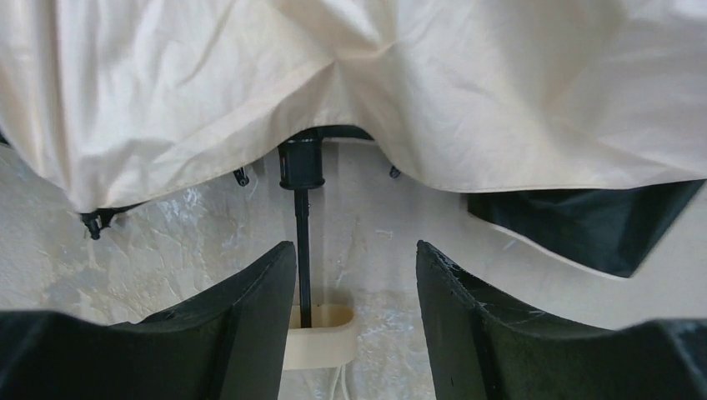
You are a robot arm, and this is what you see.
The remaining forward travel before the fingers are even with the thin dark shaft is 3.7 cm.
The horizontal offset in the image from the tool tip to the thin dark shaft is 2.6 cm to the left.
